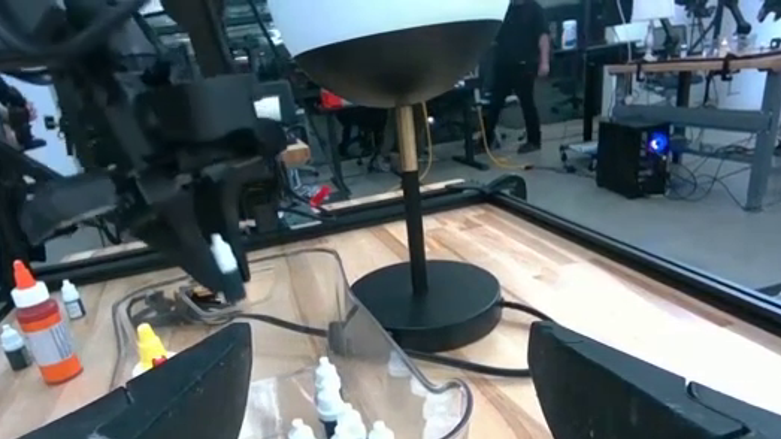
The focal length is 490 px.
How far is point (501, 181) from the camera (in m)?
0.83
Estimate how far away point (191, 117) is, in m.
0.28
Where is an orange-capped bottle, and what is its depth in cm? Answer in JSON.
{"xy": [39, 332], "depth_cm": 44.1}
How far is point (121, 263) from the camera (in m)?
0.73
